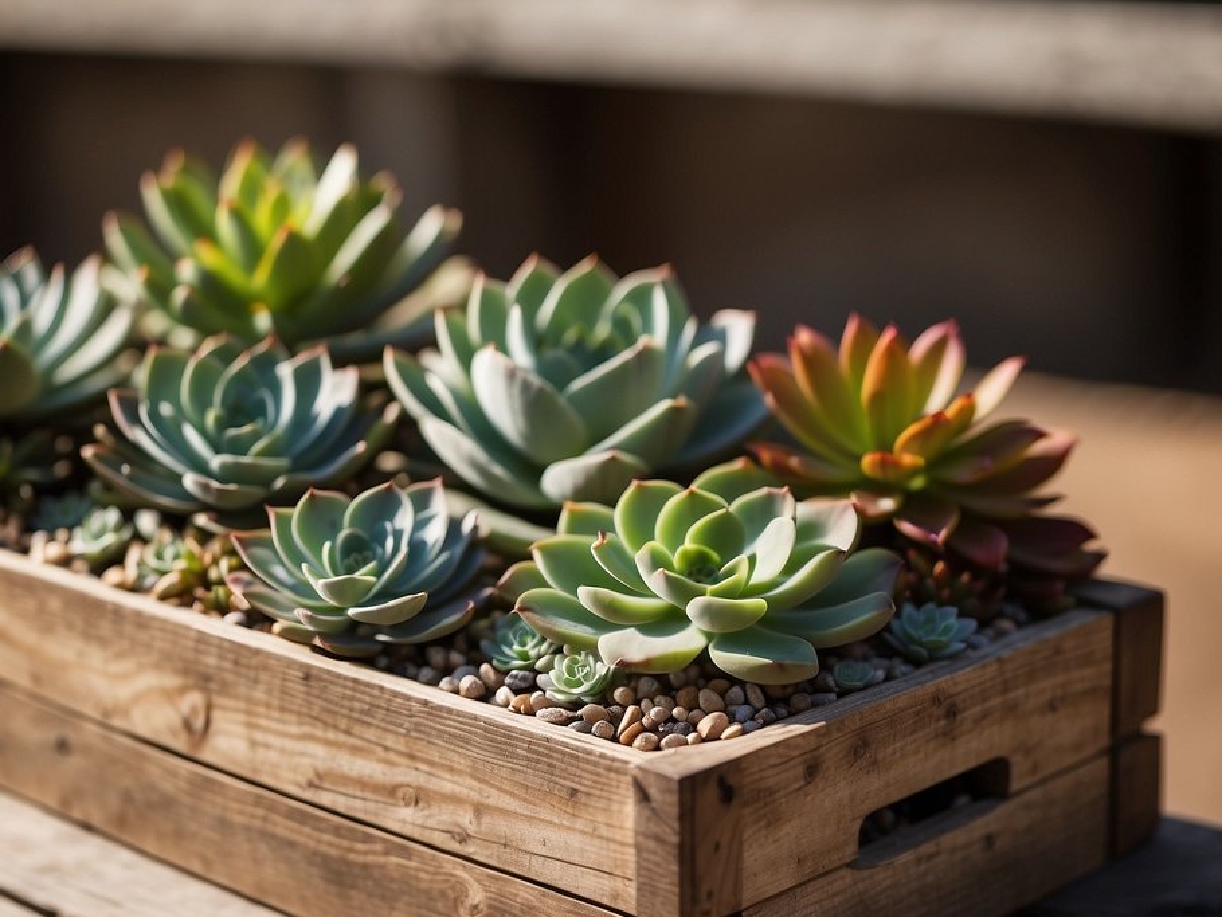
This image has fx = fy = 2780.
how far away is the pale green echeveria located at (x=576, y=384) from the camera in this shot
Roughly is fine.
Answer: around 84 cm
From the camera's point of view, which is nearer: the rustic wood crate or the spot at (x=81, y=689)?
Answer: the rustic wood crate
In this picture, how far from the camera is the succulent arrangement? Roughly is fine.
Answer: around 85 cm
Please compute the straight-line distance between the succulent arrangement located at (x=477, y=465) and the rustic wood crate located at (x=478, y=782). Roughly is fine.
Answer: around 12 cm
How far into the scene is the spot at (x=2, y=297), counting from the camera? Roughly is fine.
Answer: around 98 cm
